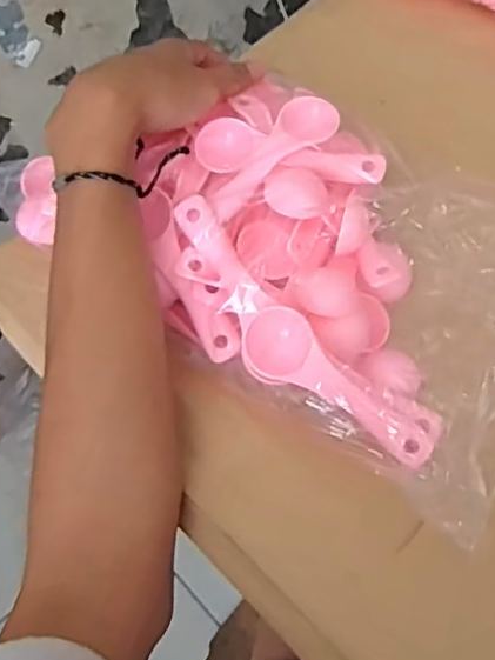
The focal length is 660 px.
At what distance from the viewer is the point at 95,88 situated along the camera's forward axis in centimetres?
33.4

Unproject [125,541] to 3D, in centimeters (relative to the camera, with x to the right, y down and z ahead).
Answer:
(-5.7, 10.0, 33.5)

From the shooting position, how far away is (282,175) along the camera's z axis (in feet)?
1.209

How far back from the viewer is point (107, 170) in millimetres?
337

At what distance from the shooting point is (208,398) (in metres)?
0.368

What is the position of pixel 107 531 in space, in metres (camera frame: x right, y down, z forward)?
(-0.065, 0.095, 0.334)

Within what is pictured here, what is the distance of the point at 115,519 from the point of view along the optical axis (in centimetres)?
33.5

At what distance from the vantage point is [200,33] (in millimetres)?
1105

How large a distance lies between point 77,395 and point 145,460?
0.152ft

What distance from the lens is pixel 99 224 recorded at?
0.335 m

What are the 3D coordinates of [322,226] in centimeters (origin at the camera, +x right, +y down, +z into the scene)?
(4.6, -6.2, 38.1)

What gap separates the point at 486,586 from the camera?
342 mm

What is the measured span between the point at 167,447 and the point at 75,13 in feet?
2.691

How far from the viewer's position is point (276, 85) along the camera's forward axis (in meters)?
0.429

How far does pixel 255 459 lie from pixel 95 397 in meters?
0.091
